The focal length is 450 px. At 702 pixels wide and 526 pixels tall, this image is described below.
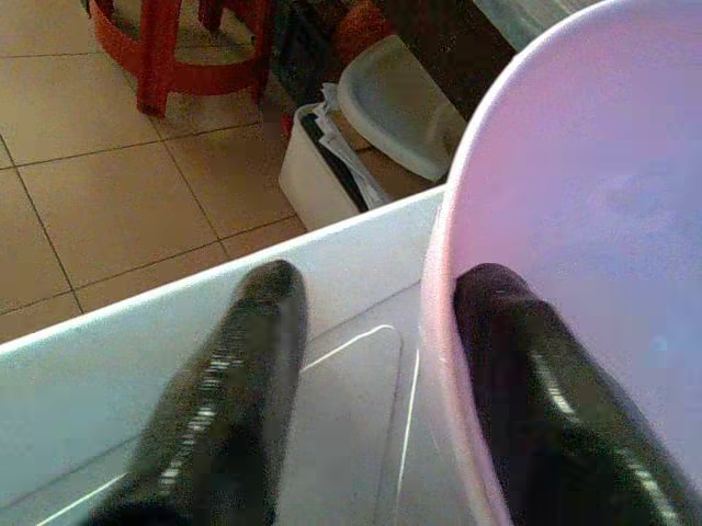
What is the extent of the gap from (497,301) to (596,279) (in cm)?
7.6

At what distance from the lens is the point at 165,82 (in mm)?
949

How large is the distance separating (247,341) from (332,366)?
0.045 meters

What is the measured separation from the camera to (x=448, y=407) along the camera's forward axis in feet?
0.237

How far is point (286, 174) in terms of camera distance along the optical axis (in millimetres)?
1037

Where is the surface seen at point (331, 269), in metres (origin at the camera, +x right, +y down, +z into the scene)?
(-0.005, 0.003, 0.117)

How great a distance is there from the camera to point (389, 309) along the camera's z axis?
128 millimetres

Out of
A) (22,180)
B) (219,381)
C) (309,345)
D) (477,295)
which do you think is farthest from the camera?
(22,180)

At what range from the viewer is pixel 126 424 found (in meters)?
0.085

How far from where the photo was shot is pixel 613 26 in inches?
3.97

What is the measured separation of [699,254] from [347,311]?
0.364 ft

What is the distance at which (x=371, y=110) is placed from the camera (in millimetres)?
845

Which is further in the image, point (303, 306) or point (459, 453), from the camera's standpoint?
point (303, 306)

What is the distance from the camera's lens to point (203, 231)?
0.944 meters

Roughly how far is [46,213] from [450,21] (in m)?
0.833

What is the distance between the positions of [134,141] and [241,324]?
1.069m

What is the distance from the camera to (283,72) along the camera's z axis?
1.188 meters

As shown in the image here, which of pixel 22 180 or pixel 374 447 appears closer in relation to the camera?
pixel 374 447

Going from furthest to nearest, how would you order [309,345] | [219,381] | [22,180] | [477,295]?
1. [22,180]
2. [309,345]
3. [477,295]
4. [219,381]

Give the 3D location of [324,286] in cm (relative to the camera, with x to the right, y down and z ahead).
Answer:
(-0.7, 0.8, 11.5)

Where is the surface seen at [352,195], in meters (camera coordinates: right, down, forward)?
(0.005, -0.118, 0.857)

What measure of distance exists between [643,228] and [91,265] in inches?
35.49

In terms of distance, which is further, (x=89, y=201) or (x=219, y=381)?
(x=89, y=201)
